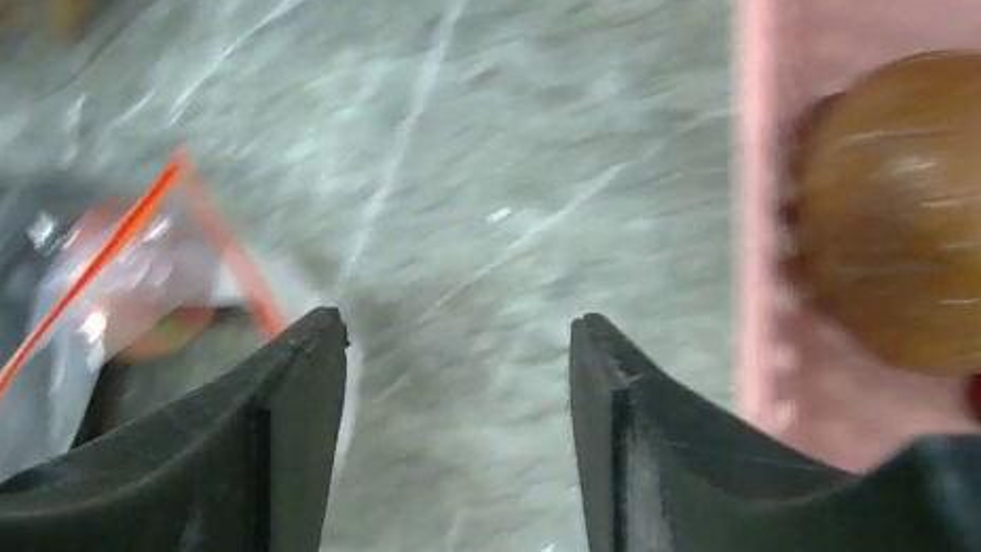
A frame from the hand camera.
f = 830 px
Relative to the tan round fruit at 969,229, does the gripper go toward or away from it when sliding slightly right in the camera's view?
Toward.
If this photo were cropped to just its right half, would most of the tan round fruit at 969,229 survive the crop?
Yes.
